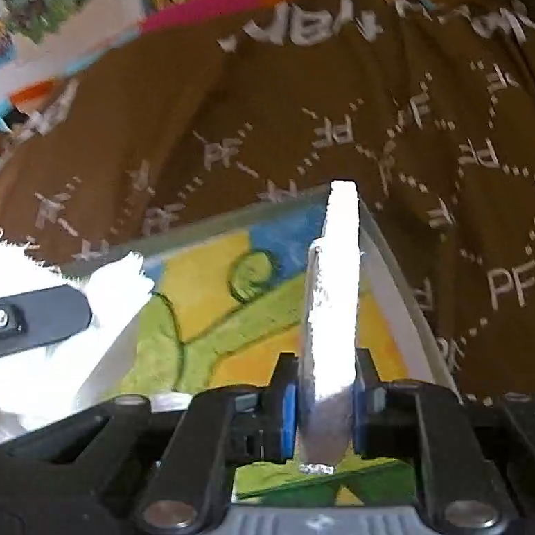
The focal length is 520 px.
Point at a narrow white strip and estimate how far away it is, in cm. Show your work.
Position in the image: (337, 287)
Endpoints: (303, 325), (357, 328)
Size in the image = √((357 − 303)² + (328 − 325)²) = 54 px
Physical size ≈ 1.3 cm
Depth = focal length × physical size / size in the image = 520 × 1.3 / 54 = 12.5 cm
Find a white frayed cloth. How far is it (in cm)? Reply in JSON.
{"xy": [59, 349], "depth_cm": 15.5}
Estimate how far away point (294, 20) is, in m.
0.50
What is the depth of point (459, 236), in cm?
31.7
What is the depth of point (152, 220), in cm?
40.6
